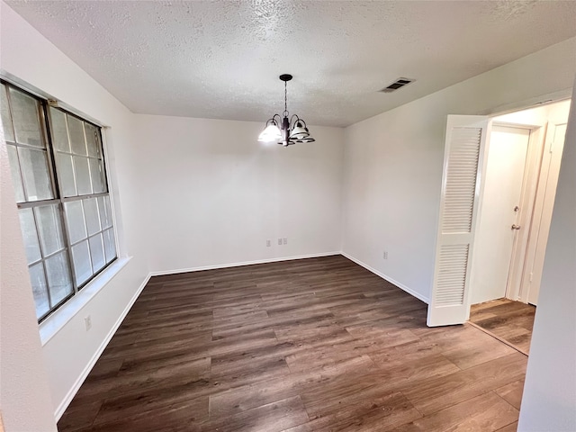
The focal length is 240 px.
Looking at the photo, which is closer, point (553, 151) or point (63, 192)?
point (63, 192)

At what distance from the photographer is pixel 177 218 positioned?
3.91m

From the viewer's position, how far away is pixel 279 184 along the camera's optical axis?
4.33 m

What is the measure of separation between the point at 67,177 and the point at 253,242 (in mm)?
2751

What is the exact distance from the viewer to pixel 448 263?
97.7 inches

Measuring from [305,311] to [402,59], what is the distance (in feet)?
8.67

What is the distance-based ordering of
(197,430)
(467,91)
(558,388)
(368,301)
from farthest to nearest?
(368,301)
(467,91)
(197,430)
(558,388)

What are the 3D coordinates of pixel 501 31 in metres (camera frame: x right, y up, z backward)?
(1.42, 1.22, -1.61)

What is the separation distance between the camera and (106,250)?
8.75 ft

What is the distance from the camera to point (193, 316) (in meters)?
2.75

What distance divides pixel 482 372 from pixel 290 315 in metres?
1.75

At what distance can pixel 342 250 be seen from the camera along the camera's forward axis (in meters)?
4.95

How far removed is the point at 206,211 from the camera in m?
4.03

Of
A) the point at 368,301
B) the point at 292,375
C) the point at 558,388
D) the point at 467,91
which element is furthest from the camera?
the point at 368,301

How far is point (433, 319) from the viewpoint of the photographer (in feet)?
8.27

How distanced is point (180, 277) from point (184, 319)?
1.27 meters

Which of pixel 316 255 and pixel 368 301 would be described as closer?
pixel 368 301

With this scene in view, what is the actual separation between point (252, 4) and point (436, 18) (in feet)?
3.62

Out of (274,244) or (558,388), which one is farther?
(274,244)

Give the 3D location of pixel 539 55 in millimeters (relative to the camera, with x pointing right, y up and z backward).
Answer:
(1929, 1232, -1860)

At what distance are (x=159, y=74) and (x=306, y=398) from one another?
115 inches

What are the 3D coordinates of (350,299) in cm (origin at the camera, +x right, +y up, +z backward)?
(81, -108, -313)

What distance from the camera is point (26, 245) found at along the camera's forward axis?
1537 mm
